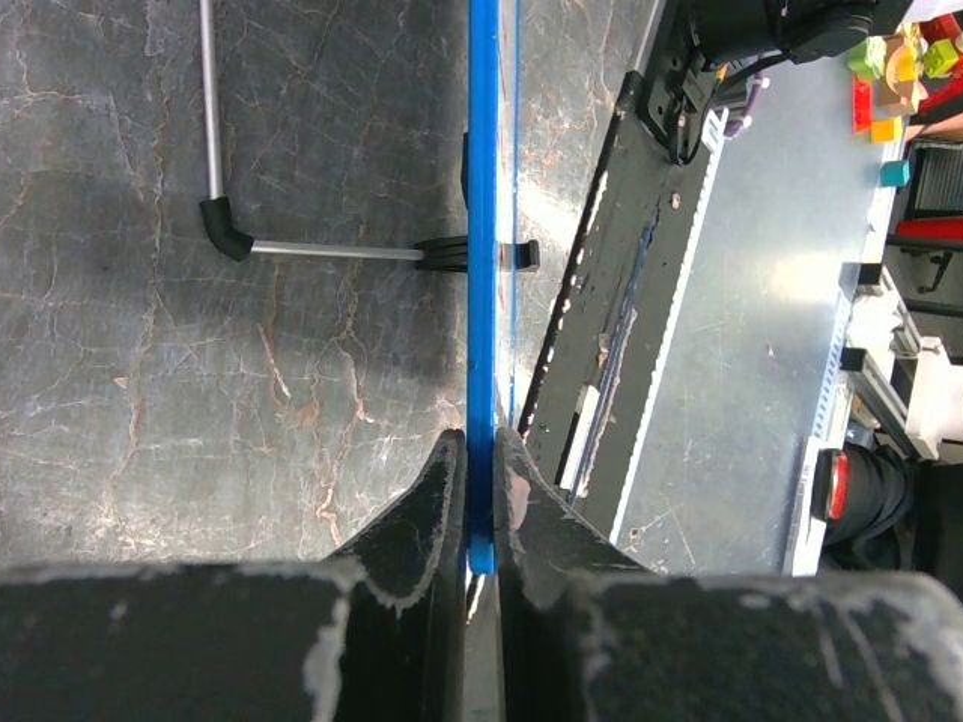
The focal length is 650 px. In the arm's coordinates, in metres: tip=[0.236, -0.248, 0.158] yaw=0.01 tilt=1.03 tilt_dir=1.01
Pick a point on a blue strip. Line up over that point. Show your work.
Blue strip: at (485, 342)
Spot straight below the gripper: (228, 388)
Error right in the image ~ -0.011 m, after correcting for the viewing angle (in raw pixels, the point is right of the landing spot)
Error up in the image ~ 0.024 m
Image right, in the arm's axes = (cos(yaw), sin(yaw)) = (cos(0.01), sin(0.01)) = (1.000, 0.010)
Image up, in the arm's axes = (-sin(yaw), cos(yaw)) = (-0.010, 1.000)
Move = error right * image right + error up * image up = -0.011 * (1.000, 0.010) + 0.024 * (-0.010, 1.000) = (-0.011, 0.024) m
New position = tip + move = (0.236, -0.248) + (-0.011, 0.024) = (0.225, -0.224) m
Length of the move = sqrt((-0.011)**2 + 0.024**2) = 0.026 m
Lined up to begin with (within 0.02 m)? 0.026 >= 0.02, so no
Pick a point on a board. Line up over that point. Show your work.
Board: at (485, 48)
Spot straight below the gripper: (228, 388)
Error right in the image ~ -0.011 m, after correcting for the viewing angle (in raw pixels, the point is right of the landing spot)
Error up in the image ~ 0.080 m
Image right, in the arm's axes = (cos(yaw), sin(yaw)) = (cos(0.01), sin(0.01)) = (1.000, 0.010)
Image up, in the arm's axes = (-sin(yaw), cos(yaw)) = (-0.010, 1.000)
Move = error right * image right + error up * image up = -0.011 * (1.000, 0.010) + 0.080 * (-0.010, 1.000) = (-0.012, 0.080) m
New position = tip + move = (0.236, -0.248) + (-0.012, 0.080) = (0.224, -0.168) m
Length of the move = sqrt((-0.012)**2 + 0.080**2) = 0.081 m
Lined up to begin with (within 0.02 m)? 0.081 >= 0.02, so no
